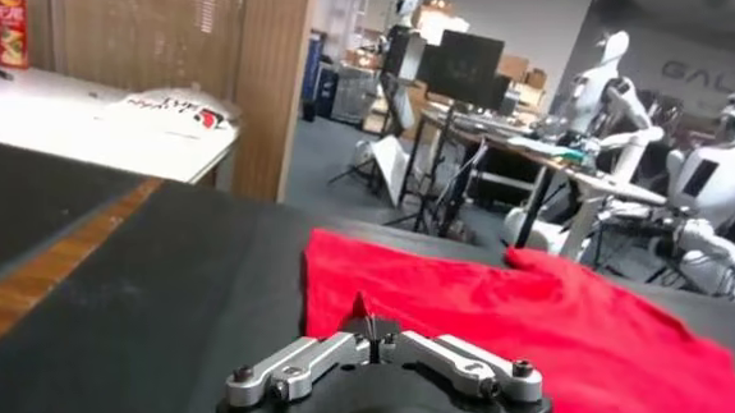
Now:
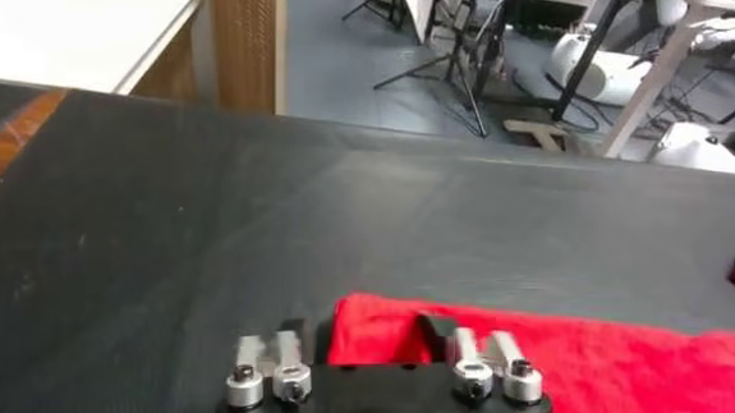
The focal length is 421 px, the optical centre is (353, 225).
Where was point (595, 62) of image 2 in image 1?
[536, 229]
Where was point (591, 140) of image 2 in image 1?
hidden
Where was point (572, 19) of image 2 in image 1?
[521, 199]
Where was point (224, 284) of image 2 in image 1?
[253, 267]
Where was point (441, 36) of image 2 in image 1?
[411, 202]
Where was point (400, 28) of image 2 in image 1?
[377, 194]
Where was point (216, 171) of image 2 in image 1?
[248, 225]
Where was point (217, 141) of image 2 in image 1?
[249, 213]
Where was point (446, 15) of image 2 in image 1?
[415, 186]
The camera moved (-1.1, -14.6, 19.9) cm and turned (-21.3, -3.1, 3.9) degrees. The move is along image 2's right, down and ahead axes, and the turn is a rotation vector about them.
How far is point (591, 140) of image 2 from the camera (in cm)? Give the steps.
Same point in image 1: hidden, so can't triangulate
Depth by eye ≈ 210.8 cm
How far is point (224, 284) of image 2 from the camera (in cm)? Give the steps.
Same point in image 1: (253, 267)
Lens distortion: small
Corrected for the turn = (253, 267) rotated by (21.3, 3.1, -3.9) degrees = (272, 114)
Shift in y = 114 − 284 = -170 px
Pixels from centre = 114 − 225 = -111 px
Depth = (focal length × move down − pixels from centre × move ahead) ÷ shift = (421 × (-14.6) − (-111) × 19.9) ÷ (-170) = (-6146.6 − (-2208.9)) ÷ (-170) = -3937.7 ÷ (-170) = 23.2 cm
